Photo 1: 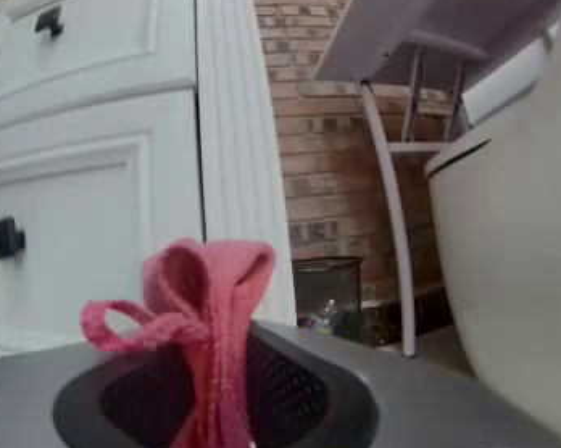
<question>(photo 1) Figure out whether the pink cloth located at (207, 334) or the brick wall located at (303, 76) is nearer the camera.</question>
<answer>The pink cloth</answer>
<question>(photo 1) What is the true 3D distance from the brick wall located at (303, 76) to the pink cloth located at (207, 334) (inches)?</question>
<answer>31.2 inches</answer>
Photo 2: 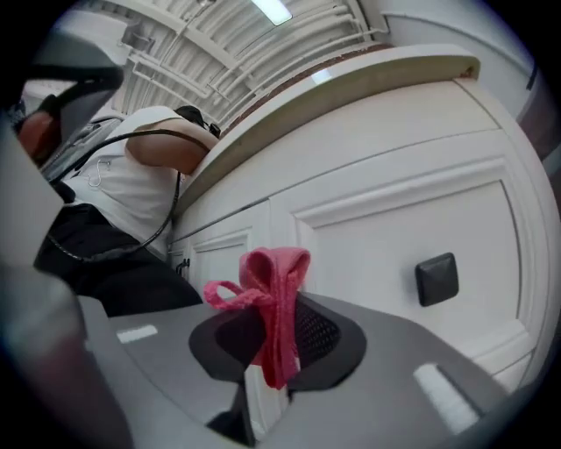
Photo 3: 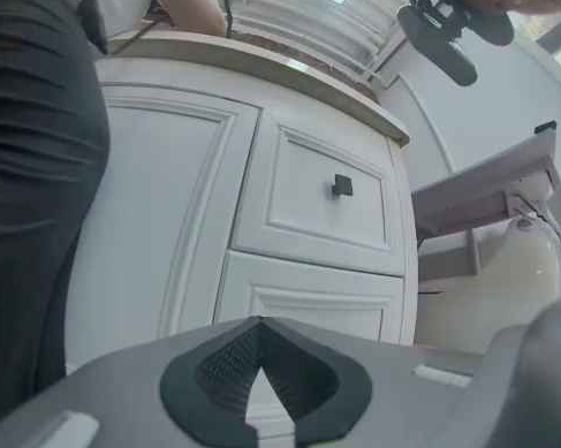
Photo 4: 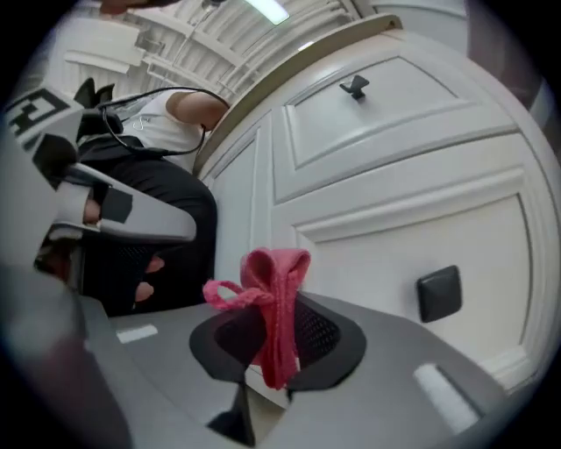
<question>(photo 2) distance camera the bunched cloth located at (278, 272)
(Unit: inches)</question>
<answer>3.9 inches</answer>
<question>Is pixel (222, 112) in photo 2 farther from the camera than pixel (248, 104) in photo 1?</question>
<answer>Yes</answer>
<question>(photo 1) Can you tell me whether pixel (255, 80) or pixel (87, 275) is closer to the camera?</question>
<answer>Pixel (87, 275)</answer>
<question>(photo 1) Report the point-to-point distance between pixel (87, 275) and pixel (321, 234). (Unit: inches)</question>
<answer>22.5 inches</answer>
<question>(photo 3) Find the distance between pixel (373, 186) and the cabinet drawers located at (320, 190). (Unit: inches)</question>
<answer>4.7 inches</answer>
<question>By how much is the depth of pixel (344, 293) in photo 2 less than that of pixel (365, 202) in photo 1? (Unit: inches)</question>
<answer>23.1 inches</answer>
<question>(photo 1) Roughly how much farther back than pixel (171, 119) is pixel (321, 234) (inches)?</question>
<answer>20.1 inches</answer>
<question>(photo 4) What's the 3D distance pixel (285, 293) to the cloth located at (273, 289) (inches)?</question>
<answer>0.4 inches</answer>
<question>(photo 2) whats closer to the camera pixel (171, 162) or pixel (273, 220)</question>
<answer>Pixel (273, 220)</answer>
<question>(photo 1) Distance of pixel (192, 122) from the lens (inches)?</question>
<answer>5.5 inches</answer>
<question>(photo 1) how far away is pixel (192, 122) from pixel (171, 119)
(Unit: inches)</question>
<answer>0.6 inches</answer>
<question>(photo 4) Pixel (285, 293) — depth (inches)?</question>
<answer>3.8 inches</answer>
